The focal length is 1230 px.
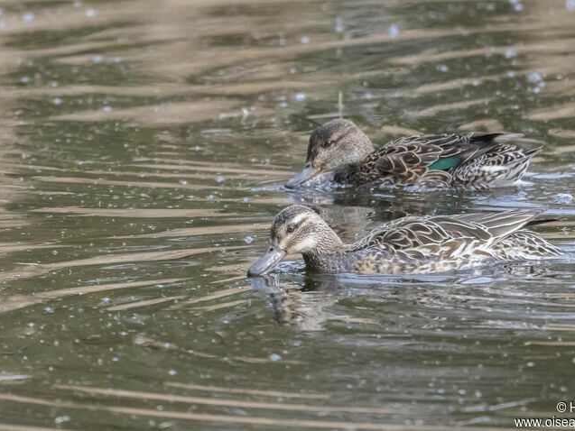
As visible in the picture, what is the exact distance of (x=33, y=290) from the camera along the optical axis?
316 inches

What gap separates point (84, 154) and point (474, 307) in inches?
238

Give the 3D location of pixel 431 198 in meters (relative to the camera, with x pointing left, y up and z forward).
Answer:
(-1.30, 0.15, 11.13)

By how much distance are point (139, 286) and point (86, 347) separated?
1191 mm

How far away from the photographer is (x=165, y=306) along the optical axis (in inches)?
301

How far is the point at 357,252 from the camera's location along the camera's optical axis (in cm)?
857

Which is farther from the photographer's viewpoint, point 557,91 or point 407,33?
point 407,33

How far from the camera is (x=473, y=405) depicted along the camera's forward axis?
236 inches

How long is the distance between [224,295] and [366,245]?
127cm

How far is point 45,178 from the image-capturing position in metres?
11.4

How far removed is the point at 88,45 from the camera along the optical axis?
17.7 metres

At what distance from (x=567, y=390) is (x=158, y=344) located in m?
2.27

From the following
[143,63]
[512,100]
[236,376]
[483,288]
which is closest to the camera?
[236,376]

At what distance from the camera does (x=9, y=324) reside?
737 cm

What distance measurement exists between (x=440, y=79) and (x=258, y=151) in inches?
139

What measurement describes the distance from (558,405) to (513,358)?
1.90ft

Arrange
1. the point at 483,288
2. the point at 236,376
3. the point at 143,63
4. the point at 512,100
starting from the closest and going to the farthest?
1. the point at 236,376
2. the point at 483,288
3. the point at 512,100
4. the point at 143,63

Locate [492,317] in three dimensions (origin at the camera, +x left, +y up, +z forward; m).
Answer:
(-1.19, -0.60, 7.17)

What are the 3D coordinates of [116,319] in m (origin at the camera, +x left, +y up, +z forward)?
(1.03, -0.63, 7.41)

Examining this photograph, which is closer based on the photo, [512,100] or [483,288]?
[483,288]

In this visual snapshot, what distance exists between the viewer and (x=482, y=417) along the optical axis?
588 centimetres

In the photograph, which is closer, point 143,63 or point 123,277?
point 123,277

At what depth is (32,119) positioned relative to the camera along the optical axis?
545 inches
